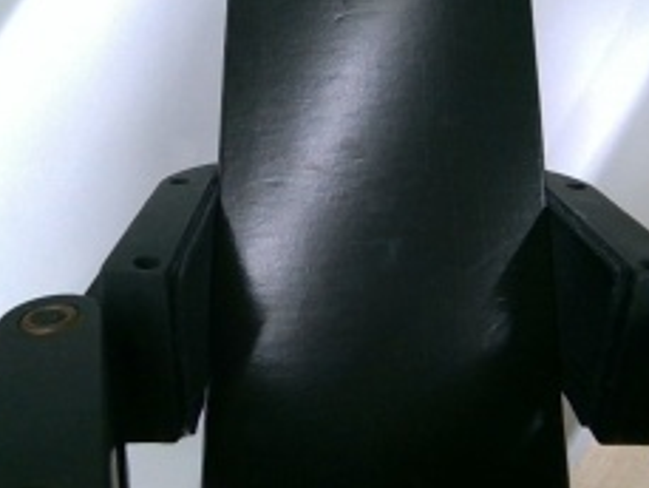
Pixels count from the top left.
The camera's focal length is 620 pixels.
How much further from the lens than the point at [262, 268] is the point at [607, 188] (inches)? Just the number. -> 2.5
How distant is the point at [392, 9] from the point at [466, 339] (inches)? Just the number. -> 2.1
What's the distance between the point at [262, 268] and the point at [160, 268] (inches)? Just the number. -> 0.8
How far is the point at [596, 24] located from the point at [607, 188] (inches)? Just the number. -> 1.8
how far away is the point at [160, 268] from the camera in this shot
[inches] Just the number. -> 3.0
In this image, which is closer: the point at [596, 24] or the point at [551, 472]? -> point at [551, 472]
